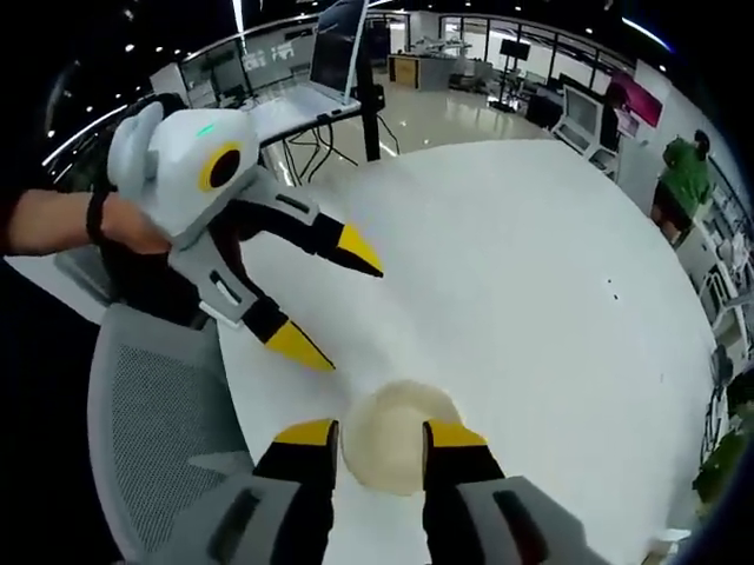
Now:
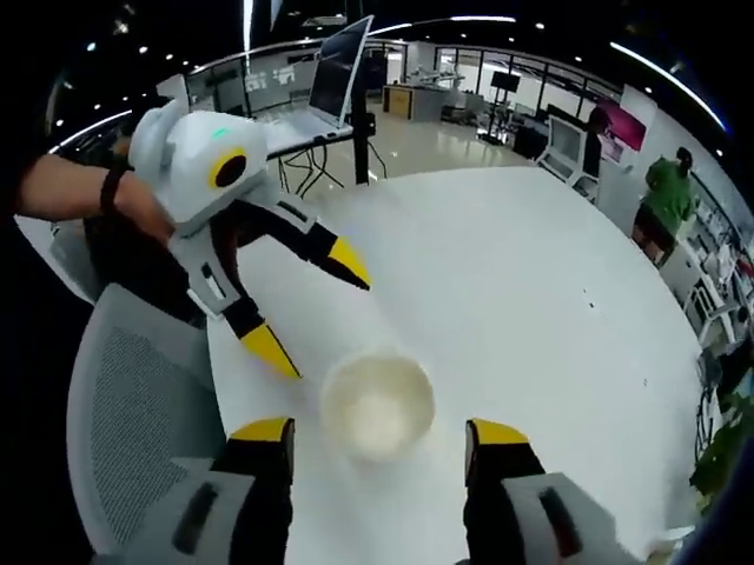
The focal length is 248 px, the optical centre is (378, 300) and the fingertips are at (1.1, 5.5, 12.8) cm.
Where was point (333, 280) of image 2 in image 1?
[345, 269]
